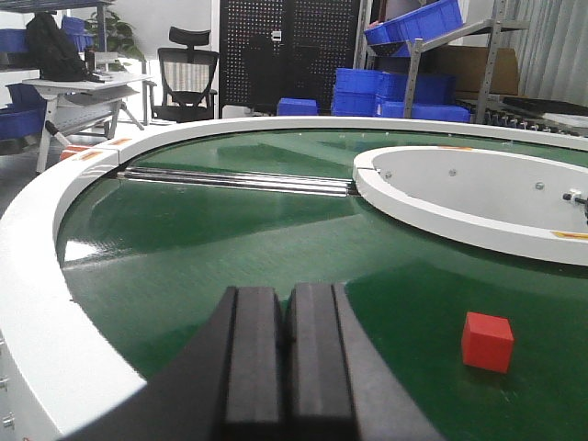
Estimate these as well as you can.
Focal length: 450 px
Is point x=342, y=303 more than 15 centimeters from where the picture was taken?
No
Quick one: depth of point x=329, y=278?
About 54.1 centimeters
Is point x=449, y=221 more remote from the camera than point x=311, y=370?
Yes
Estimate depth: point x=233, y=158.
About 110.0 centimeters
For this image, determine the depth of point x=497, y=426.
About 33.9 centimeters
